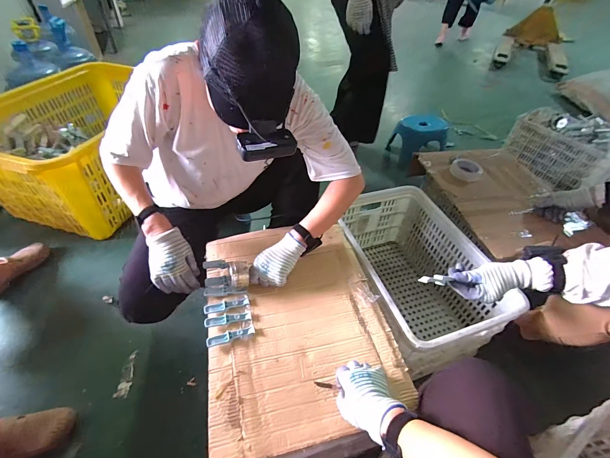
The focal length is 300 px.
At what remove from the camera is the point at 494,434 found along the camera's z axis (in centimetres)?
44.7

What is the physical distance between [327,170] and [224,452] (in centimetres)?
61.1

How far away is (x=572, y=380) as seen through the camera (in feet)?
2.971

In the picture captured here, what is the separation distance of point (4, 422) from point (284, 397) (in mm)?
674

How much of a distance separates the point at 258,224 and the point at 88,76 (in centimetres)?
127.2

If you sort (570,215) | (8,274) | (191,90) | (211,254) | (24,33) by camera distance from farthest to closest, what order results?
(24,33), (570,215), (8,274), (211,254), (191,90)

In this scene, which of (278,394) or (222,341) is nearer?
(278,394)

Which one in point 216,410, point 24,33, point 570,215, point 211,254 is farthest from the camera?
point 24,33

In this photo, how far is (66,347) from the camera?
93.1 centimetres

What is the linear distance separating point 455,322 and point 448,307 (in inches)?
2.01

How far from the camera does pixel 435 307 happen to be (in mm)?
1047

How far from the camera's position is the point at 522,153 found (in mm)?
2028

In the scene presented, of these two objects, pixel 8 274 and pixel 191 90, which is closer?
pixel 191 90

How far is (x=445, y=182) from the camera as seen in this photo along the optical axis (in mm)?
1176

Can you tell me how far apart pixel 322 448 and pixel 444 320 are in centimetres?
67.5

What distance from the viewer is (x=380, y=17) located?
1.264 meters

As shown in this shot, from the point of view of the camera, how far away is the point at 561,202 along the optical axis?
1.101 m

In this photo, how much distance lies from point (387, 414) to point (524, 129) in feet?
7.364

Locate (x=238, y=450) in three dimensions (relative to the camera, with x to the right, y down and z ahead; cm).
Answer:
(-11.2, 37.5, 50.6)

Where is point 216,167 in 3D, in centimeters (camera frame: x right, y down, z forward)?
(-22.3, -15.3, 74.9)

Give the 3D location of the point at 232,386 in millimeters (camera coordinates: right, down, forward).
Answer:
(-140, 303, 577)

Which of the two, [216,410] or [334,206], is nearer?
[216,410]

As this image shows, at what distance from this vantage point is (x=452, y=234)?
0.951 metres
